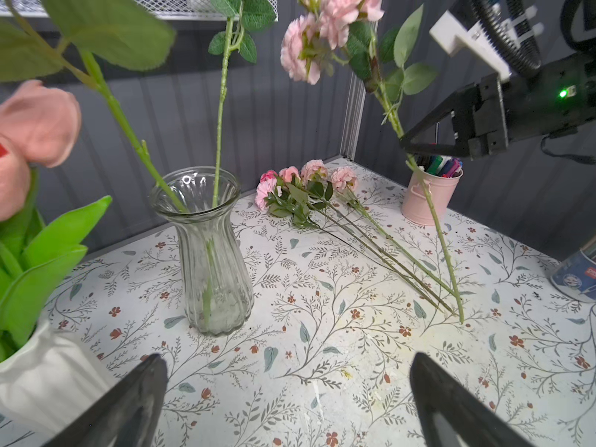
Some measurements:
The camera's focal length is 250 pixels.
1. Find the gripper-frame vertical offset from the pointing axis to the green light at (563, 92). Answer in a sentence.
The TCP, moving up or down in the tool frame to center on the green light at (563, 92), needs to go 8.5 centimetres up.
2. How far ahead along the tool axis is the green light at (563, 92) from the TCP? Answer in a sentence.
The forward offset of the green light at (563, 92) from the gripper's fingertips along the gripper's pointing direction is 15.8 centimetres.
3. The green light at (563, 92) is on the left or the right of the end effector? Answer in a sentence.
With respect to the fingers, the green light at (563, 92) is located on the right.
